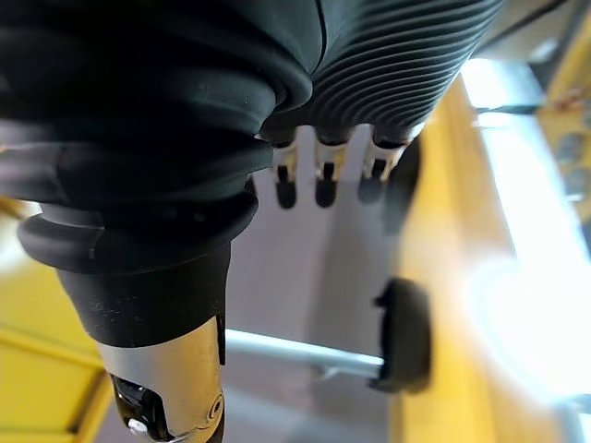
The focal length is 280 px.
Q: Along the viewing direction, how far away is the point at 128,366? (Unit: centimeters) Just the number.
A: 8.2
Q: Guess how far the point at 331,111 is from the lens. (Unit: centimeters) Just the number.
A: 9.5
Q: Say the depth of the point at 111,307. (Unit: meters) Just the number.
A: 0.072
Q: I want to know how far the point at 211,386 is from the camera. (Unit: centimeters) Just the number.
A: 10.4
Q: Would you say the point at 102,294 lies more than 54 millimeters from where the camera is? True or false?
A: True.
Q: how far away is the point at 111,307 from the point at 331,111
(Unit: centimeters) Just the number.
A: 8.9
